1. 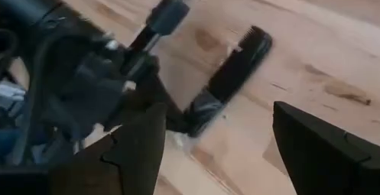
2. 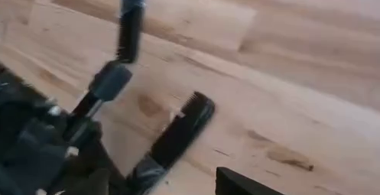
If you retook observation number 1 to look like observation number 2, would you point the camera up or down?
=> up
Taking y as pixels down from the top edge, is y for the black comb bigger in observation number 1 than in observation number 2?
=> no
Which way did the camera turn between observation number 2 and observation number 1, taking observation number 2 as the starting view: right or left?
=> left
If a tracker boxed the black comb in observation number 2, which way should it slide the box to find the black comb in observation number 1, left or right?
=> right
